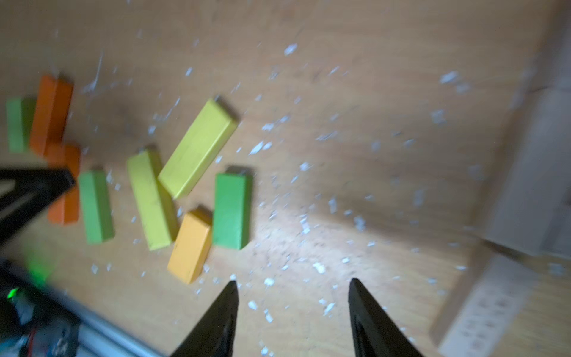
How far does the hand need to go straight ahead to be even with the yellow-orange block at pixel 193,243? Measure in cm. 8 cm more.
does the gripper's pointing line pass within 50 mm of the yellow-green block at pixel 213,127 No.
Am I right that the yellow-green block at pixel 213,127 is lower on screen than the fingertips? No.
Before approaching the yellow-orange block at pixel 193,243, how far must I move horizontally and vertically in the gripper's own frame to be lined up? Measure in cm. Move the gripper 9 cm to the left and 5 cm down.
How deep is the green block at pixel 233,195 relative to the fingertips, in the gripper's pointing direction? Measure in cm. Around 8 cm to go.
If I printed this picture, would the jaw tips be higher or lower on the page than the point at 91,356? The jaw tips are higher in the picture.
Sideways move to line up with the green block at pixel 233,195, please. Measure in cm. 5 cm to the left, more or less.
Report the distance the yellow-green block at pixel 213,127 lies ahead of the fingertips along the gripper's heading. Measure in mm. 110 mm or so.
